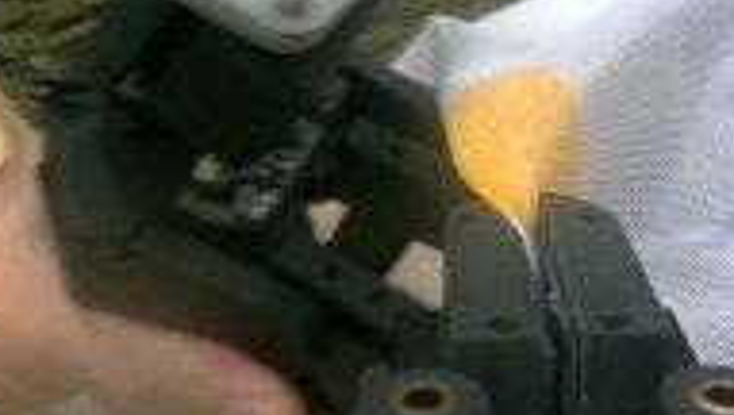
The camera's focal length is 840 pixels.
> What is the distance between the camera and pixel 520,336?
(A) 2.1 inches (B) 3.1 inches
B
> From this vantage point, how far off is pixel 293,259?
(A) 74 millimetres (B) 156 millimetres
B
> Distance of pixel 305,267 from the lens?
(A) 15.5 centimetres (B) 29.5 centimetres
A
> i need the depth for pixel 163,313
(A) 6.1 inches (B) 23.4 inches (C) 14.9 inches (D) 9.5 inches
A
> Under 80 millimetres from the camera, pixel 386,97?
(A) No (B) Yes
A
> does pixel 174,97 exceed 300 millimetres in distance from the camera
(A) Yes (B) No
B
